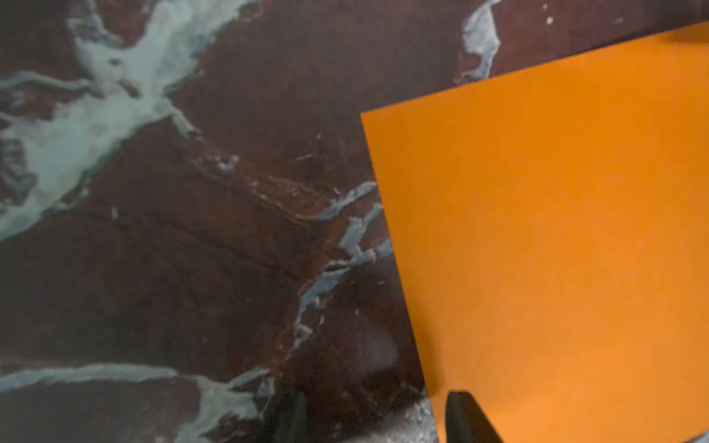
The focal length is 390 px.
Query: Give an estimate of the distance between the square paper at [571, 250] and the spot at pixel [228, 53]. Answer in a sentence.
Result: The spot at pixel [228, 53] lies at a distance from the square paper at [571, 250] of about 4.0in.
Query: How far is the square paper at [571, 250] from me, looking through this camera? Answer in a sentence.
Result: The square paper at [571, 250] sits 4.2in from the camera.
Query: Would the spot at pixel [297, 272] be more than 7in from the camera in this shot? True or false?
Result: False
Query: Say the depth of the spot at pixel [228, 53]. Answer in a sentence.
Result: From where the picture was taken, the spot at pixel [228, 53] is about 3.4in away.
